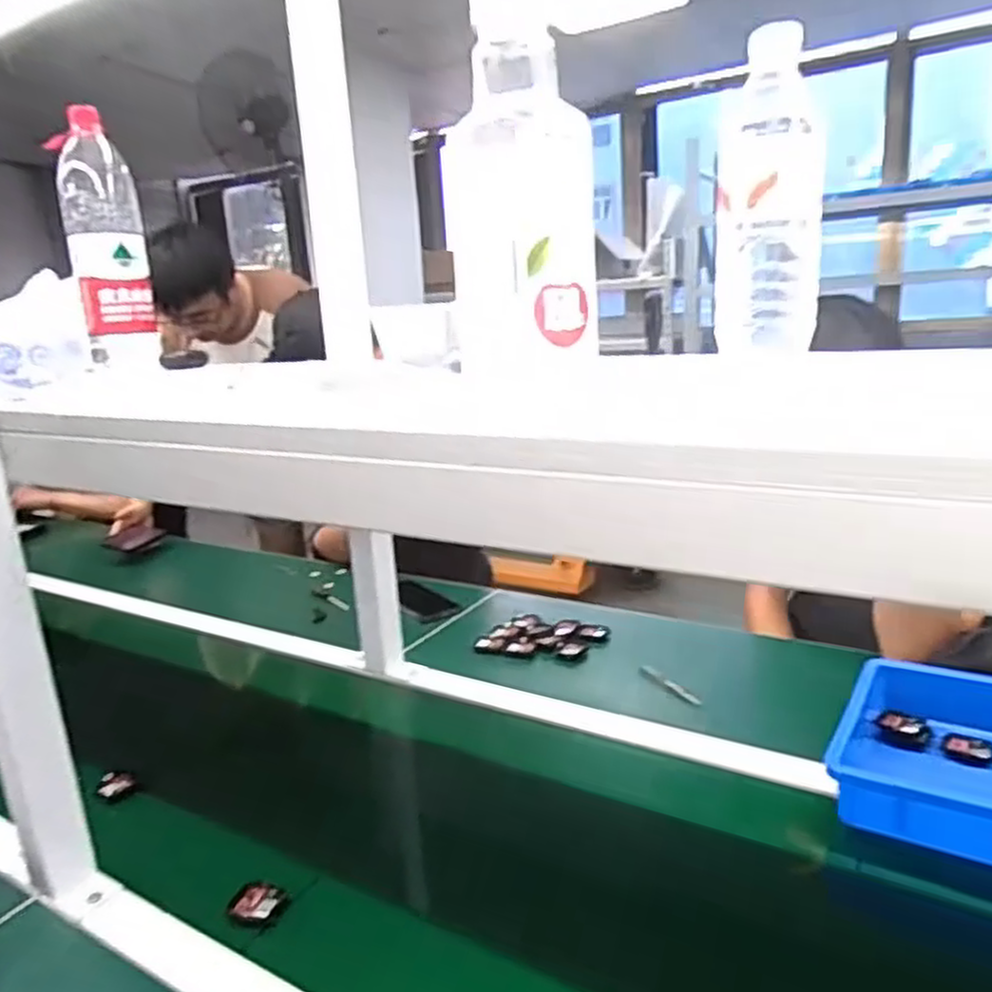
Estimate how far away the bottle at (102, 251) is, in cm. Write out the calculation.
Opposite edges: (76, 104), (133, 364)
Physical size ≈ 32.9 cm
Size in pixels = √((133 - 76)² + (364 - 104)²) = 266 px
Focal length ≈ 750 px
Depth = focal length · physical size / size in pixels = 750 · 32.9 / 266 = 92.8 cm
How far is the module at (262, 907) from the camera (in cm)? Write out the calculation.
Opposite edges: (228, 905), (289, 904)
Physical size ≈ 5.2 cm
Size in pixels = √((289 - 228)² + (905 - 904)²) = 61 px
Depth = focal length · physical size / size in pixels = 750 · 5.2 / 61 = 63.9 cm
